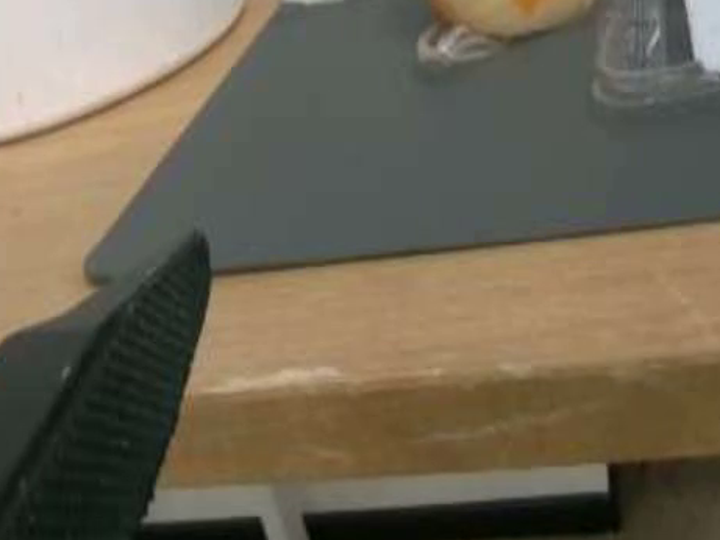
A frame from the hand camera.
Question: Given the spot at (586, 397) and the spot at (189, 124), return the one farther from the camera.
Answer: The spot at (189, 124).

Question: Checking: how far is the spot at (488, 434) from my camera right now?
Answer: 17.4 centimeters.

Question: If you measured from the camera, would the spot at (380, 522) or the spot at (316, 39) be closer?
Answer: The spot at (316, 39).

